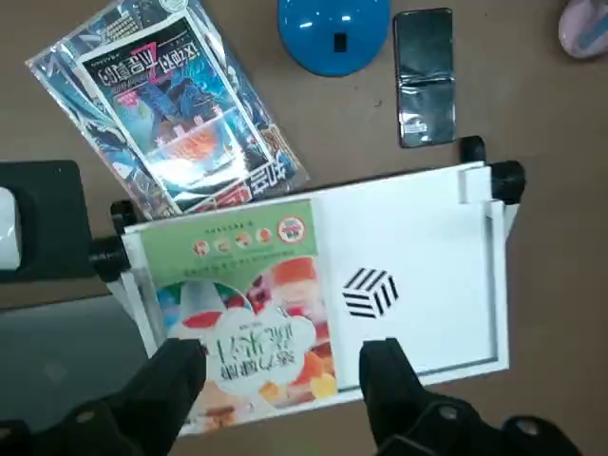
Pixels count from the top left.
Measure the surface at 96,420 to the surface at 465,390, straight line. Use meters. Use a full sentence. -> The distance from the surface at 96,420 to the surface at 465,390 is 0.648 m.
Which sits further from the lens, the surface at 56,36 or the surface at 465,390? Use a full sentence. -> When the surface at 465,390 and the surface at 56,36 are compared by camera distance, the farther is the surface at 465,390.
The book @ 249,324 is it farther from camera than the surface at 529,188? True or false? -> False
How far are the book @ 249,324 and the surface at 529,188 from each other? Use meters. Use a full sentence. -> The distance from the book @ 249,324 to the surface at 529,188 is 0.439 m.
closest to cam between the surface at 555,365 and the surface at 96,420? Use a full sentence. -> Of the surface at 555,365 and the surface at 96,420, the lower depth value goes to the surface at 96,420.
